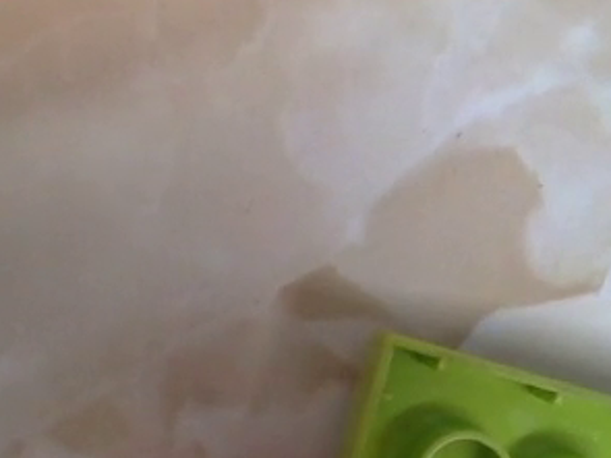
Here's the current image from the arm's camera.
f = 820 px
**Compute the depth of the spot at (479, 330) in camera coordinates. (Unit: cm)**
11.6cm from the camera.

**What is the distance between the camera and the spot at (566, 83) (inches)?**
It's 4.7in away.

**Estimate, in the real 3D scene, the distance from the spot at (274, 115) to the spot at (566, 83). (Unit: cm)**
The distance is about 4.2cm.

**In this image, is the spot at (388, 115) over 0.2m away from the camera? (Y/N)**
N

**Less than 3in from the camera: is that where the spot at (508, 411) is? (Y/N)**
N

